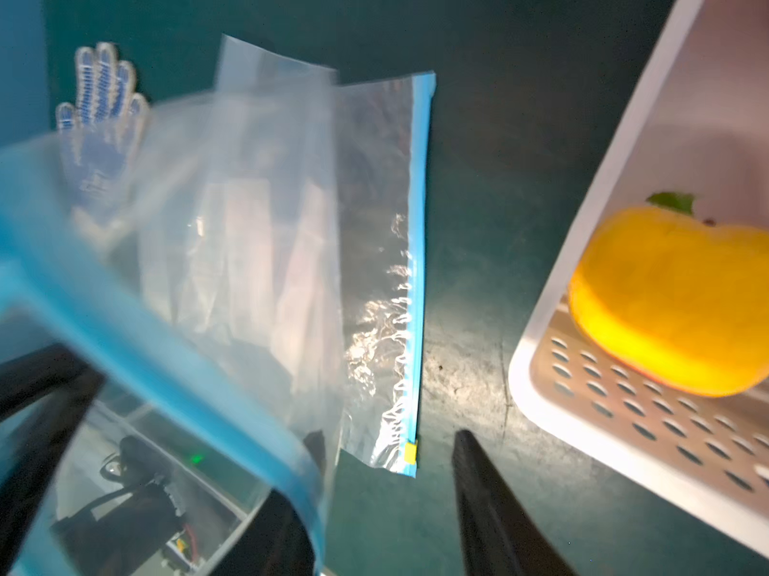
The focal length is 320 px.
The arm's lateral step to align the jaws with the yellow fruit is 10.7 centimetres right.
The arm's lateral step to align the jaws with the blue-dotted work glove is 30.8 centimetres left.
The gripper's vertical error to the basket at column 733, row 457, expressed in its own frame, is 2.6 centimetres down.
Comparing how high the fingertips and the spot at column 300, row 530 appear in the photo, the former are higher.
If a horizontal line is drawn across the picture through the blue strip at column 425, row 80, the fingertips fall below it.
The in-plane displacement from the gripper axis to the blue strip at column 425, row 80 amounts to 2.5 centimetres right and 9.7 centimetres up.
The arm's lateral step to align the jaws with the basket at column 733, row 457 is 13.3 centimetres right.
